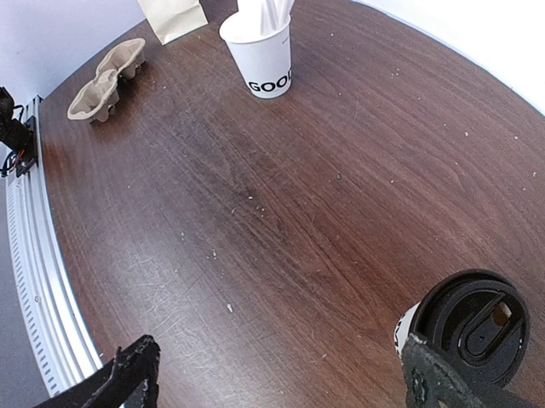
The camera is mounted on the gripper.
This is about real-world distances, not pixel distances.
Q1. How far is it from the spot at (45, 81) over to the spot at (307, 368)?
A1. Estimated: 87.7 cm.

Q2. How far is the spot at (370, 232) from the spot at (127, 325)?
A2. About 29.5 cm.

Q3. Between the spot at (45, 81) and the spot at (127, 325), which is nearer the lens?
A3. Should be the spot at (127, 325).

